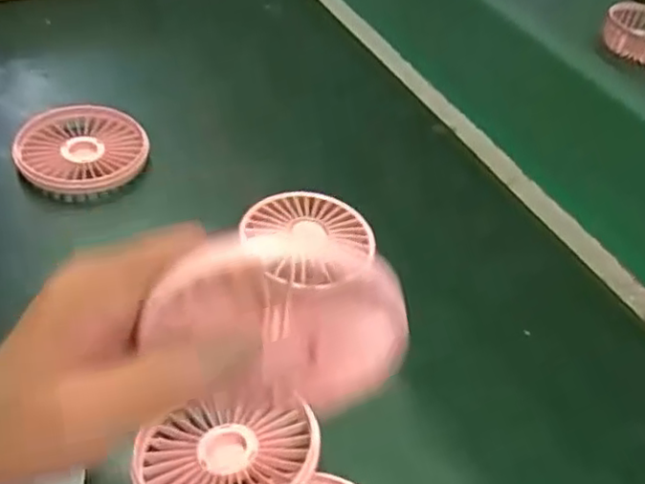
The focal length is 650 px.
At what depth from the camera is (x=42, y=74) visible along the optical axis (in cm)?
54.3

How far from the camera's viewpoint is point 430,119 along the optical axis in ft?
1.80

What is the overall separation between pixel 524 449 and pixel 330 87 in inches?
16.96

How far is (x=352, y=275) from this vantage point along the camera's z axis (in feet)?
0.65

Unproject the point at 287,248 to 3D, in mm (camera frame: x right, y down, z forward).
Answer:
(-10, 2, 191)

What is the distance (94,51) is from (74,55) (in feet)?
0.06

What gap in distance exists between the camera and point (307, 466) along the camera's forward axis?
0.974 ft

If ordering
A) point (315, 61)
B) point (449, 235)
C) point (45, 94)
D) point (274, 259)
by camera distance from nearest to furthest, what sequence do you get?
point (274, 259) → point (449, 235) → point (45, 94) → point (315, 61)

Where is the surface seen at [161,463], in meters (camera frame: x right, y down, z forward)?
(-0.078, 0.107, 0.310)

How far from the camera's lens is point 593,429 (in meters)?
0.35

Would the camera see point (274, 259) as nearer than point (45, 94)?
Yes

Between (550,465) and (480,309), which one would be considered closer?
(550,465)

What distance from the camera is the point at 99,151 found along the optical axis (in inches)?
18.31

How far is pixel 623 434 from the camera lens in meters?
0.35

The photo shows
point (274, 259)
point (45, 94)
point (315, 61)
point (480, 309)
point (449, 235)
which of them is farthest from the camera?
point (315, 61)

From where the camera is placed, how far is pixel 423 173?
0.49m

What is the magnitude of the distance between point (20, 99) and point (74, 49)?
0.10 meters

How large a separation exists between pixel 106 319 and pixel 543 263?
313mm

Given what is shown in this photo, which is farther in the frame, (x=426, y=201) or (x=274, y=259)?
(x=426, y=201)

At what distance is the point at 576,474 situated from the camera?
0.34 meters

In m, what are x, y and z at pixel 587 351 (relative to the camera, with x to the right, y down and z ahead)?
(0.160, 0.066, 0.390)

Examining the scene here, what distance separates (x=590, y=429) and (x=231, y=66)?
1.551 ft

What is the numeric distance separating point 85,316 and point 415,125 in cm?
39.7
